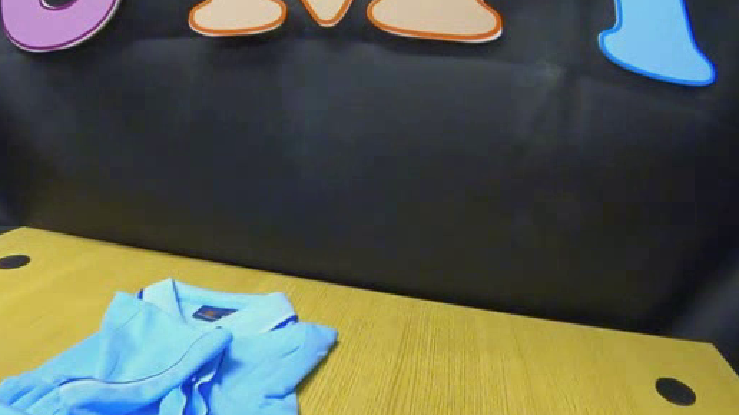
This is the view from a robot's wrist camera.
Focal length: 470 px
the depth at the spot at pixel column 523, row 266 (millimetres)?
527

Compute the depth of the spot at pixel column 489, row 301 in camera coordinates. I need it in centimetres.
54.4

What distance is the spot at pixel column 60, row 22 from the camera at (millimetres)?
481

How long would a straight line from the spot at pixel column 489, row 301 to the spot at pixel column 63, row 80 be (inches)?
25.8

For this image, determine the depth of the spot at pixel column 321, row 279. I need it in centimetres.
56.4

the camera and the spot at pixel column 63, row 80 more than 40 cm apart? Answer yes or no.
Yes

